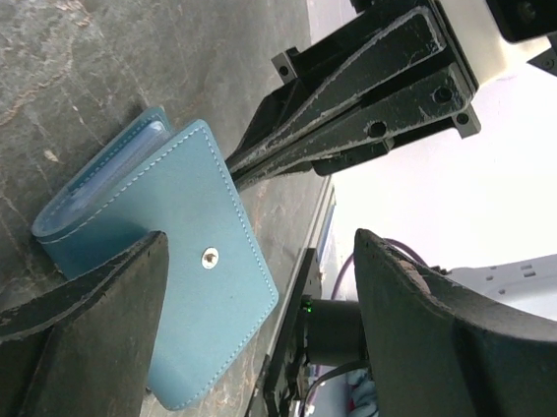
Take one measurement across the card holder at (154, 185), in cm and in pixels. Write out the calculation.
Real size ≈ 10.0 cm
Edge pixels: (99, 152), (245, 344)
Size in the image = √((245 - 99)² + (344 - 152)²) = 241 px
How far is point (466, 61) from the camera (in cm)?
19.1
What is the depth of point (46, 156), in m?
0.13
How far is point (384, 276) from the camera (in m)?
0.11
